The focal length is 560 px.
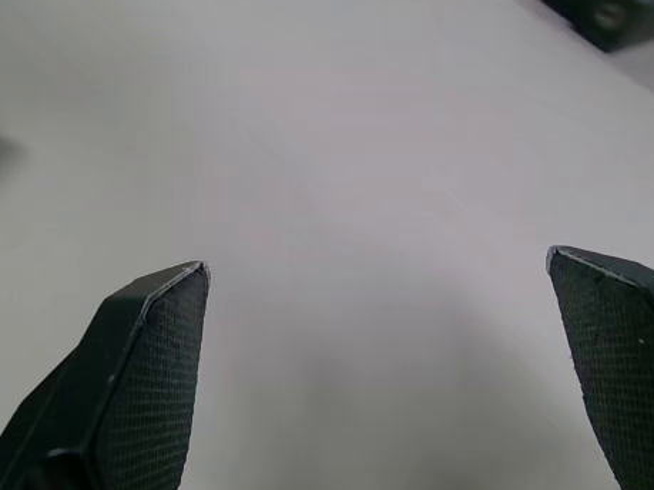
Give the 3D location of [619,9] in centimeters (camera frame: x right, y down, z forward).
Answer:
(21.1, -17.1, 40.3)

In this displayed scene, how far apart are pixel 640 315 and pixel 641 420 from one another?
1.4 cm

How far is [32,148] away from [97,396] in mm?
195

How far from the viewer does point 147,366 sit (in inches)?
2.78

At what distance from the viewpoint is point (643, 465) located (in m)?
0.073

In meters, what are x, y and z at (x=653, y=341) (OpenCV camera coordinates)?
(0.041, 0.012, 0.071)

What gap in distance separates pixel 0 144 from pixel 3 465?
0.202 meters

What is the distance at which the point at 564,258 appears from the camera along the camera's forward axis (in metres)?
0.098

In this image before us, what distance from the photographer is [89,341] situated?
0.224 feet

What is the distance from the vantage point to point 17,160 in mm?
219

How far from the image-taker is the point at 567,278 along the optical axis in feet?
0.316

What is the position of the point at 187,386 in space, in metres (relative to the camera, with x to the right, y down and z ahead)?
(-0.022, 0.022, 0.088)

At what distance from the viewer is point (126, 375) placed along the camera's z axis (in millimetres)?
65

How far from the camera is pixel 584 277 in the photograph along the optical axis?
0.089 meters

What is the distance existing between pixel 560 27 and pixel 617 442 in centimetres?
42.9

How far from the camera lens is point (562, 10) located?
1.439 feet

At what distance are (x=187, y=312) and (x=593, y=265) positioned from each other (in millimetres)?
64
